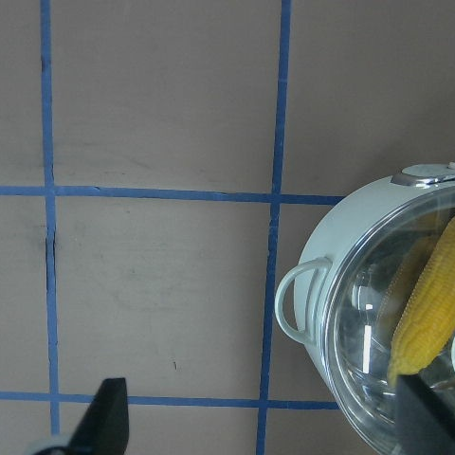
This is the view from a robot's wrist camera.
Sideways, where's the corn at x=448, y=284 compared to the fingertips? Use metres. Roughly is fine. right 0.19 metres
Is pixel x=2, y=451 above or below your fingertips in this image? below
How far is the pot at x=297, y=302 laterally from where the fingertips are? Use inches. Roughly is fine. right 2 inches
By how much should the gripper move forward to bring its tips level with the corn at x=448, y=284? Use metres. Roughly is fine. 0.23 metres
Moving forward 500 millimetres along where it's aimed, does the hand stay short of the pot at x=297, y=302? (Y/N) N
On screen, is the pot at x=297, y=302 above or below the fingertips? above
